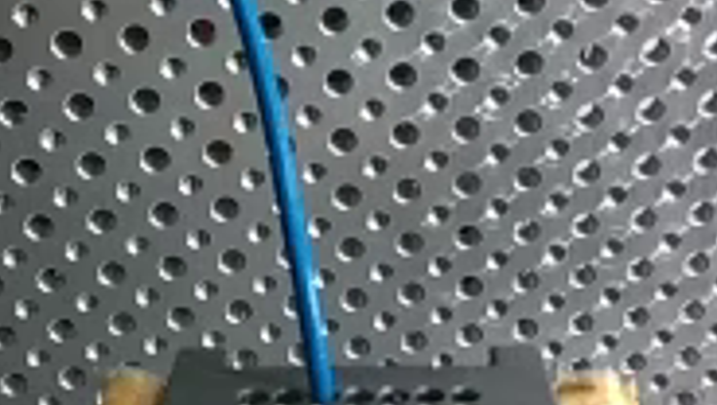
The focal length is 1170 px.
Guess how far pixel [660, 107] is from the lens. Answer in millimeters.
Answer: 387 millimeters
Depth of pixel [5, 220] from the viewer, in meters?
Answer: 0.377 meters
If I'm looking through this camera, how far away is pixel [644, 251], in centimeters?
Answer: 40.8 centimeters
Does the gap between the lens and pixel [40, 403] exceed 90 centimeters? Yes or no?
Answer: No
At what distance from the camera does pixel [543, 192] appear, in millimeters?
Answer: 393 millimeters
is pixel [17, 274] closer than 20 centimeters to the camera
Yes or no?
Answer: No
